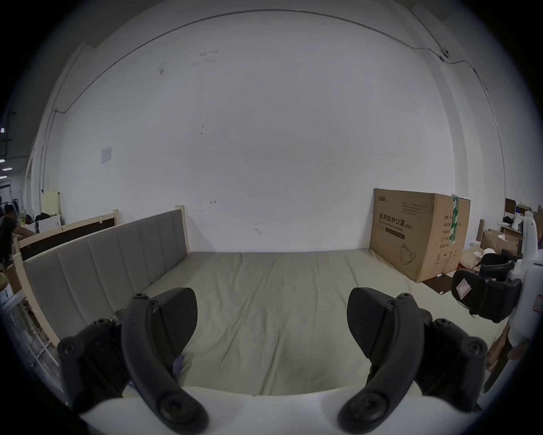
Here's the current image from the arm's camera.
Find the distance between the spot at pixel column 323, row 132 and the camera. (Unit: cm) 103.4 centimeters
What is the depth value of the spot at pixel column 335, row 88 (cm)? 94.5 centimeters
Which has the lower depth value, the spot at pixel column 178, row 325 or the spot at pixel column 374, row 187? The spot at pixel column 178, row 325
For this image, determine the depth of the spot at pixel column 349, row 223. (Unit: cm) 115.6 centimeters
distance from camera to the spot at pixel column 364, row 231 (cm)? 116.5 centimeters
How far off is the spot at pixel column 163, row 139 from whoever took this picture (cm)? 105.2 centimeters
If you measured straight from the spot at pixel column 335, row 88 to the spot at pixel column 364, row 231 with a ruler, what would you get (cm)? 119.0 centimeters
